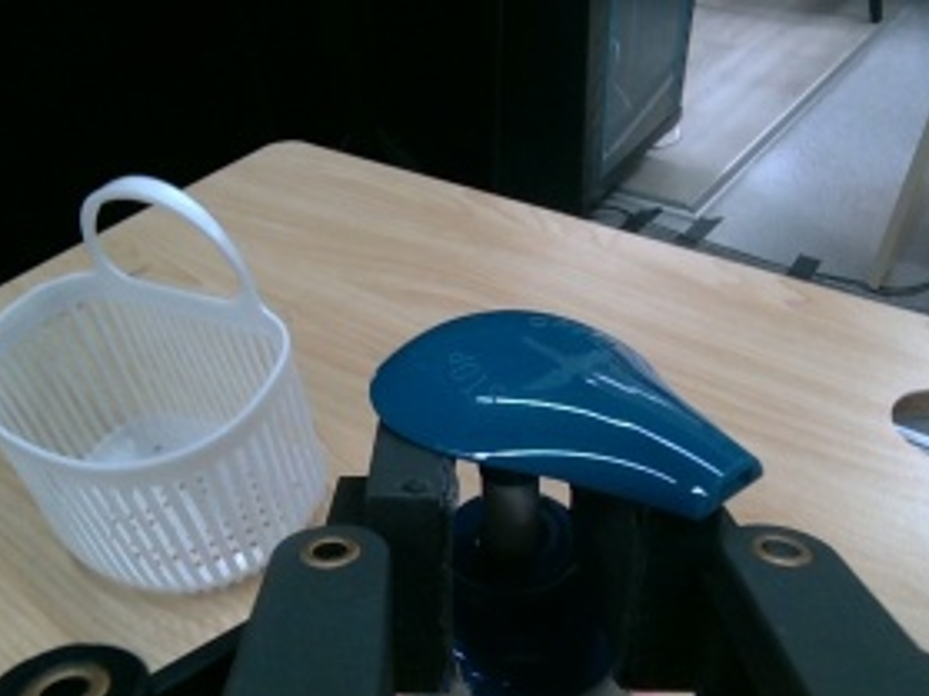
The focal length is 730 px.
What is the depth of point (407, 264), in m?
0.474
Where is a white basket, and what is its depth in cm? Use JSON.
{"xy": [131, 374], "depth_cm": 34.8}
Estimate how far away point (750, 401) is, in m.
0.358
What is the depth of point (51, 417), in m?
0.323
